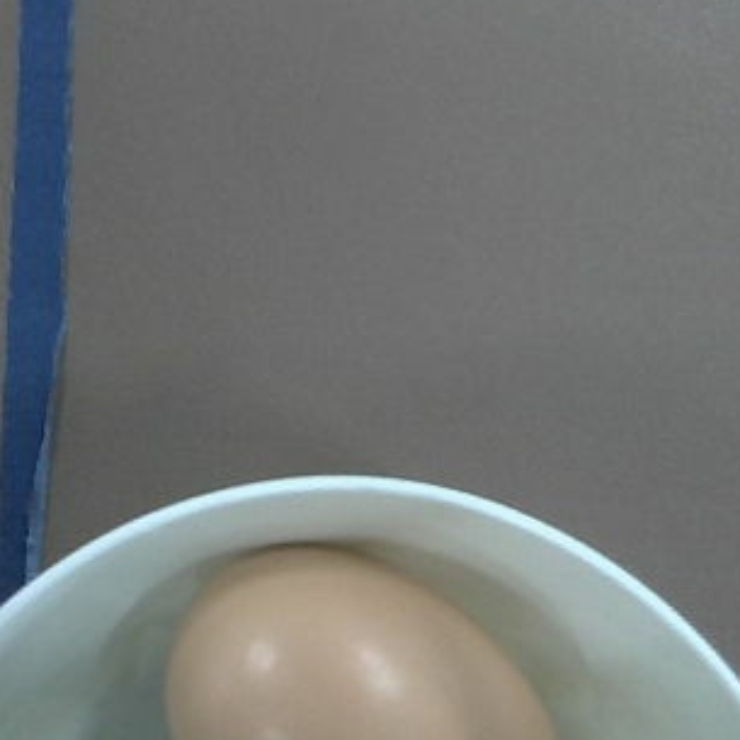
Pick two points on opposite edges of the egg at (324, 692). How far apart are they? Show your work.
Physical span ≈ 5.3 cm
Opposite edges: (166, 692), (534, 692)
Span in the image = 534 - 166 = 368 px
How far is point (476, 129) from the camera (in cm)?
21.1
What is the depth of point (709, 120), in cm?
21.4
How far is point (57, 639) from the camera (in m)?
0.164
